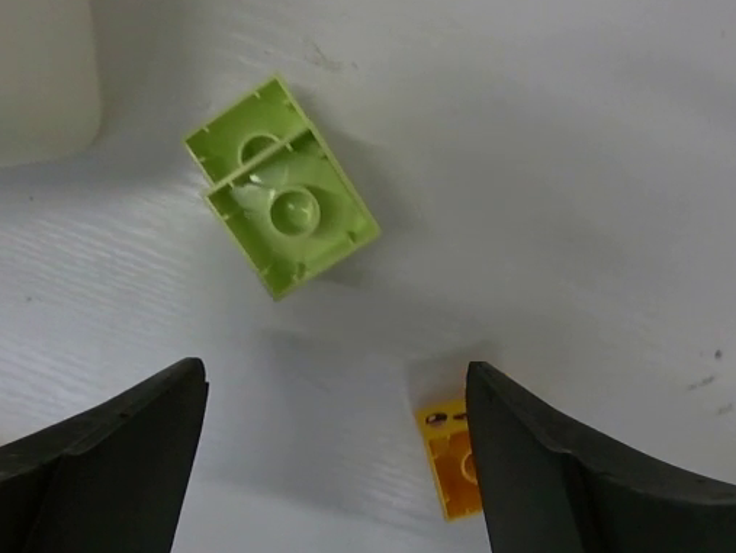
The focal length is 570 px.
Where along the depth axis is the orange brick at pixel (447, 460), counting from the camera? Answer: approx. 176 mm
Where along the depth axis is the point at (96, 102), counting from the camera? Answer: approx. 158 mm
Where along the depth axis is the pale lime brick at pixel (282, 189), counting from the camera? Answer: approx. 139 mm
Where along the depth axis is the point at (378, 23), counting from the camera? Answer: approx. 168 mm
